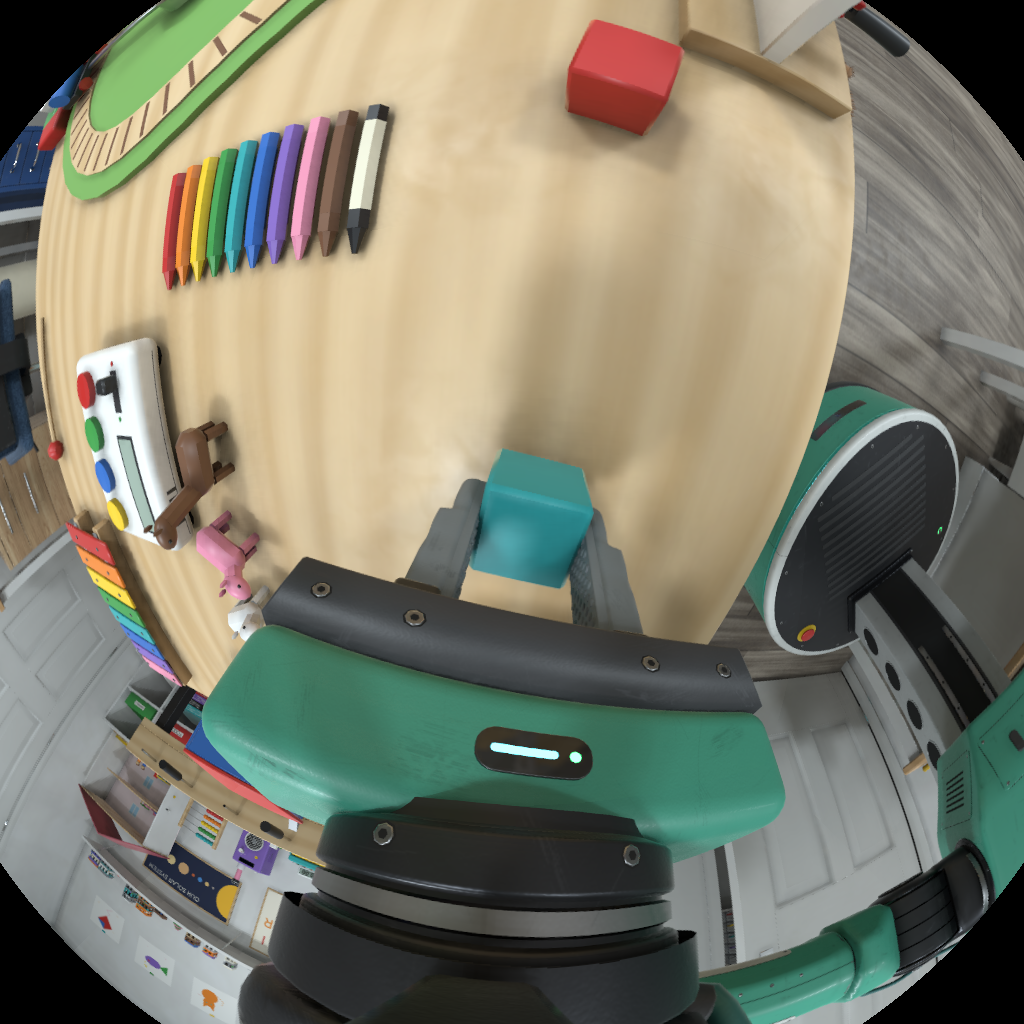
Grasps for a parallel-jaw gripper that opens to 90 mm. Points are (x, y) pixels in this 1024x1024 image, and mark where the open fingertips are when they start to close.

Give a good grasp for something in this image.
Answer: [[192, 521], [279, 588]]

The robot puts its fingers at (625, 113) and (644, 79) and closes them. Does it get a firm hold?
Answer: No

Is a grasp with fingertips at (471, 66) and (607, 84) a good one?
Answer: No

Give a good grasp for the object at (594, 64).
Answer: [[550, 72], [682, 115]]

